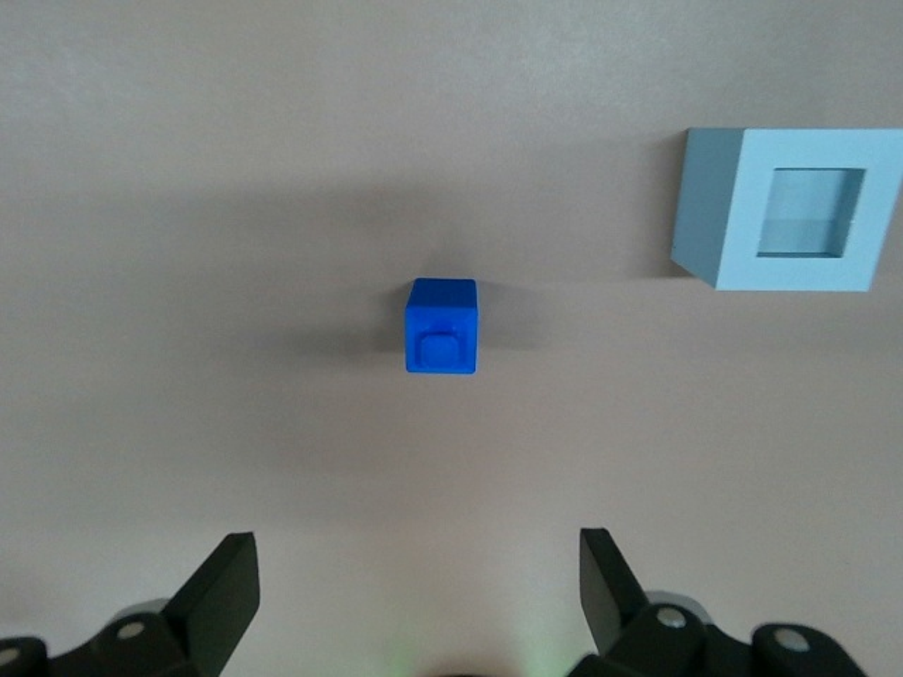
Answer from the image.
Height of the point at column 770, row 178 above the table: 8.0 cm
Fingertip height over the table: 26.5 cm
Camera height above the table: 38.9 cm
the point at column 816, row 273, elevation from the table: 8.0 cm
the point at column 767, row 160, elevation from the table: 8.0 cm
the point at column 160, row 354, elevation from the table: 0.0 cm
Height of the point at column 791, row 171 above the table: 7.4 cm
